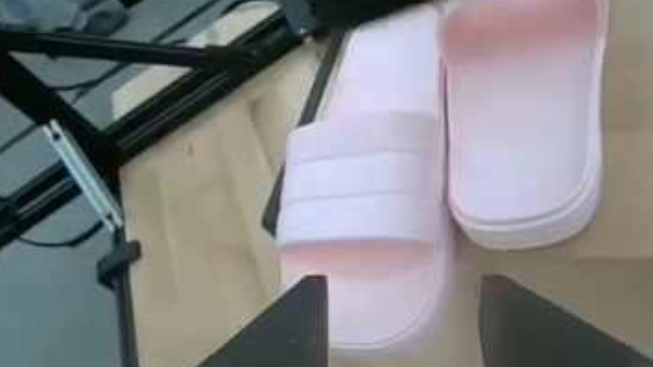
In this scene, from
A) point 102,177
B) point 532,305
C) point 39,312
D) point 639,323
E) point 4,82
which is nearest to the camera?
point 532,305

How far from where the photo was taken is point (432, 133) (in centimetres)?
31.7

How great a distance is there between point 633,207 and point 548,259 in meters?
0.049

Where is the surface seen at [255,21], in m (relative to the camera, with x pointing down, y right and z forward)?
(-0.232, -0.100, 0.868)

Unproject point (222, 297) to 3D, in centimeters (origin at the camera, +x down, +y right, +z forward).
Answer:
(11.3, -10.2, 59.7)

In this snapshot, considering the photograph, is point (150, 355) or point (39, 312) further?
point (39, 312)

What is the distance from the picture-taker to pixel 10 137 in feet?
10.975

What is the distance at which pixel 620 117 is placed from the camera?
326 millimetres

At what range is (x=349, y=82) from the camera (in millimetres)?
399

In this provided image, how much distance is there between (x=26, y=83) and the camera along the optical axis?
0.718m

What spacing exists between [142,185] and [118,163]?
0.074 m

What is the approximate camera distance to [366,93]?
1.267 feet

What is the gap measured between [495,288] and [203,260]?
569 mm

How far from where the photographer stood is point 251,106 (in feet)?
2.494

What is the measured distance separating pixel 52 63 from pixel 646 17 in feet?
2.196

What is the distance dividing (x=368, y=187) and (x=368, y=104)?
3.38 inches

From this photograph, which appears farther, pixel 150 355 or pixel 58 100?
pixel 58 100

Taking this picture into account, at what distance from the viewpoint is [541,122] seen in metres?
0.310

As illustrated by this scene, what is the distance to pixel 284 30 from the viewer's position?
78.9 cm

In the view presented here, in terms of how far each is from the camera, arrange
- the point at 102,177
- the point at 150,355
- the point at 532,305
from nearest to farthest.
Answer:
the point at 532,305 → the point at 150,355 → the point at 102,177

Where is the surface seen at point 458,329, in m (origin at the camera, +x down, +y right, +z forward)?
(0.113, 0.102, 0.457)

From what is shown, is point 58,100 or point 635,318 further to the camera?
point 58,100

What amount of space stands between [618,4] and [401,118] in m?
0.176
